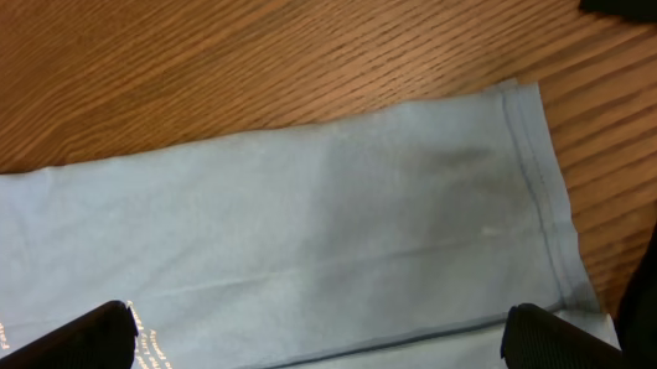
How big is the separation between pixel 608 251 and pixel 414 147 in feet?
0.336

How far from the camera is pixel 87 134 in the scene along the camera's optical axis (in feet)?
0.842

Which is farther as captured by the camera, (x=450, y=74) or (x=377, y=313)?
(x=377, y=313)

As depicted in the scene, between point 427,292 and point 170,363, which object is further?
point 170,363

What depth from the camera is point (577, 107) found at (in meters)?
0.187

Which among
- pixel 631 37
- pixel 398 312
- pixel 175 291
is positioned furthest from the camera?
pixel 175 291

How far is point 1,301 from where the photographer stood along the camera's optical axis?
0.962ft

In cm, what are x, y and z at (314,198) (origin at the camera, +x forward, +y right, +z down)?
(22.4, -0.8, 0.8)

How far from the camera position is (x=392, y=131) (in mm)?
208

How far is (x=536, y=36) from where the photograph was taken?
187 millimetres

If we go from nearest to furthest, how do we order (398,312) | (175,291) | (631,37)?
1. (631,37)
2. (398,312)
3. (175,291)

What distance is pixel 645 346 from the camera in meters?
0.188

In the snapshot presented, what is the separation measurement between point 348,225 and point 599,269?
4.81 inches

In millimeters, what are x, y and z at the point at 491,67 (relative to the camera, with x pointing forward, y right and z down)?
(194, 79, -56)

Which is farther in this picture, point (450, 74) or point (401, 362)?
point (401, 362)

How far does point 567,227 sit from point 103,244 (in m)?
0.273

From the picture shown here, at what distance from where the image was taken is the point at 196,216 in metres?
0.244

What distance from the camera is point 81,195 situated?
26.2 cm

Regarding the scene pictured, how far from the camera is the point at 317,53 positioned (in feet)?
0.700

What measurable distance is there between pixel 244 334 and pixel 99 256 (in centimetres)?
11.3

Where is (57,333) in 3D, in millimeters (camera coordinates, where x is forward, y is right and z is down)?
(73, -50, 28)

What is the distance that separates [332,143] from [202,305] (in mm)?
132

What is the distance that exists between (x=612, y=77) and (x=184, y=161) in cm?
22.6
